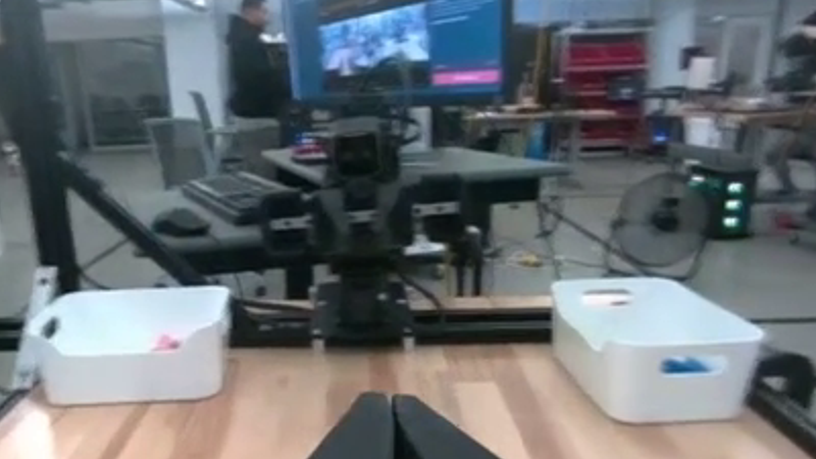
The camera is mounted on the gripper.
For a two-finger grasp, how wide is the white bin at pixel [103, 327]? Roughly 18 cm.
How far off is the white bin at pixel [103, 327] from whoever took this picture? I'd say 75 cm.
